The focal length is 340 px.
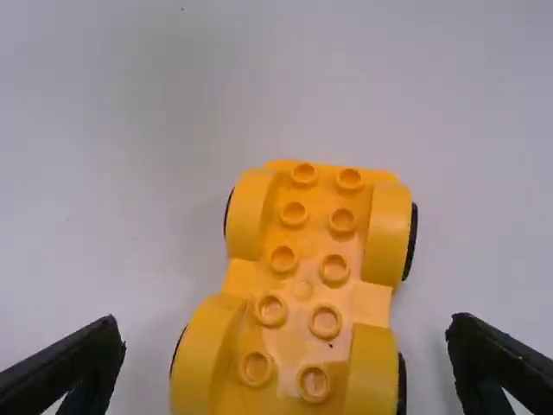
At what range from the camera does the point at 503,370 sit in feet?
0.23

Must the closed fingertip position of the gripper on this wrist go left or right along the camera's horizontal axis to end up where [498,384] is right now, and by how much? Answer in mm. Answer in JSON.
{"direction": "right", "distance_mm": 48}

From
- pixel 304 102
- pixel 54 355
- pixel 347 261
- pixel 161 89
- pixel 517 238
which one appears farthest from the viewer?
pixel 161 89

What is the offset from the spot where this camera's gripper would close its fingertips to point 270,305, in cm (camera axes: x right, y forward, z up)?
(-0.5, 0.6, 0.6)

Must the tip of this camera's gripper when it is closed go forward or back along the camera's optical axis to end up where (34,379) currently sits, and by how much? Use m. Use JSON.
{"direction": "back", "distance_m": 0.032}

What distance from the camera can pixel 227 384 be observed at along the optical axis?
90 mm

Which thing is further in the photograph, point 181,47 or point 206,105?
point 181,47

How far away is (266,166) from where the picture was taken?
126 mm

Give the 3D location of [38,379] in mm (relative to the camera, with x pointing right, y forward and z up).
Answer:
(-47, 64, -32)

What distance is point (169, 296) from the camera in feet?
0.42

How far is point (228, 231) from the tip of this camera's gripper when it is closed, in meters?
0.04

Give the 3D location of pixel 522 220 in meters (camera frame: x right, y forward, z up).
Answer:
(0.090, 0.126, -0.004)

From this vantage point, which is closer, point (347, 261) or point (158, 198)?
point (347, 261)

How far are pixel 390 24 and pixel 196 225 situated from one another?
0.516 ft

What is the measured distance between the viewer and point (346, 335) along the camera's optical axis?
9.5cm

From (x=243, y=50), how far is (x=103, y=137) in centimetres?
9.3

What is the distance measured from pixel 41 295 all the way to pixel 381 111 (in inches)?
6.64

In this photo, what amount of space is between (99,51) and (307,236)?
7.89 inches

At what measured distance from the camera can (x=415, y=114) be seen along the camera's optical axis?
15.7cm

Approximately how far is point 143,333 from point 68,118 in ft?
0.45

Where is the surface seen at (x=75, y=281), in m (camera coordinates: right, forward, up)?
(-0.086, 0.137, -0.029)

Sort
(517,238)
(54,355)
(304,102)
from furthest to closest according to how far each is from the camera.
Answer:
(304,102)
(517,238)
(54,355)

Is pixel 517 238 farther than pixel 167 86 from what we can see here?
No

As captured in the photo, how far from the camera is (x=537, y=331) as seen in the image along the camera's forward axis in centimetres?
10.7

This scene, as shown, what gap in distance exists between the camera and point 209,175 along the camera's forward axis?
0.15 metres

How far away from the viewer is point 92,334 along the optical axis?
8.1cm

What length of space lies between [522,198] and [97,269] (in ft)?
0.57
